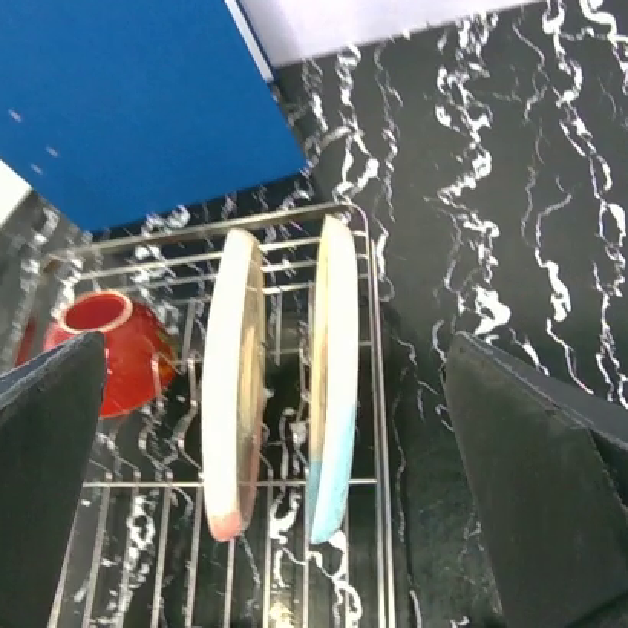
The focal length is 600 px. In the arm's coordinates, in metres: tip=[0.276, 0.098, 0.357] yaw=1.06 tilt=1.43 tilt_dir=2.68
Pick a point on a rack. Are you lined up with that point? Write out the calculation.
Rack: at (144, 565)
Where the gripper would land if lowered straight down: (449, 530)
Error right in the picture ≈ -0.249 m
Error up in the picture ≈ -0.014 m
Picture right, in the arm's axes = (cos(yaw), sin(yaw)) = (cos(1.06), sin(1.06)) = (0.489, 0.872)
Picture up, in the arm's axes = (-sin(yaw), cos(yaw)) = (-0.872, 0.489)
Move = error right × picture right + error up × picture up = -0.249 × (0.489, 0.872) + (-0.014) × (-0.872, 0.489) = (-0.110, -0.224) m
Goal = tip + move = (0.276, 0.098) + (-0.110, -0.224) = (0.166, -0.126) m
Distance to move = √((-0.110)² + (-0.224)²) = 0.250 m
Lined up (within 0.02 m)? 0.250 ≥ 0.02, so no
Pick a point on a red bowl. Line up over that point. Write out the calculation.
Red bowl: at (138, 345)
Where the gripper would land if lowered straight down: (449, 530)
Error right in the picture ≈ -0.213 m
Error up in the picture ≈ 0.139 m
Picture right, in the arm's axes = (cos(yaw), sin(yaw)) = (cos(1.06), sin(1.06)) = (0.489, 0.872)
Picture up, in the arm's axes = (-sin(yaw), cos(yaw)) = (-0.872, 0.489)
Move = error right × picture right + error up × picture up = -0.213 × (0.489, 0.872) + 0.139 × (-0.872, 0.489) = (-0.225, -0.118) m
Goal = tip + move = (0.276, 0.098) + (-0.225, -0.118) = (0.051, -0.020) m
Distance to move = √((-0.225)² + (-0.118)²) = 0.254 m
Lined up already (within 0.02 m)? 0.254 ≥ 0.02, so no
